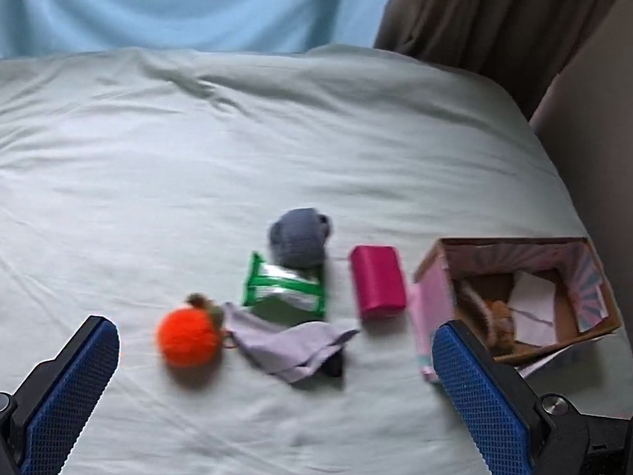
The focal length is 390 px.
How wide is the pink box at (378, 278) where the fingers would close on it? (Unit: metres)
0.072 metres
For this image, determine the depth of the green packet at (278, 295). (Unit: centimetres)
52.4 centimetres
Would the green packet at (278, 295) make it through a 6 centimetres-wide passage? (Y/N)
N
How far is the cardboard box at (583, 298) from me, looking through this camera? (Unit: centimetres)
51.7 centimetres
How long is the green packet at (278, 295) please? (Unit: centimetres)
11.4 centimetres
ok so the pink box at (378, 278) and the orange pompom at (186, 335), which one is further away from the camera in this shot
The pink box
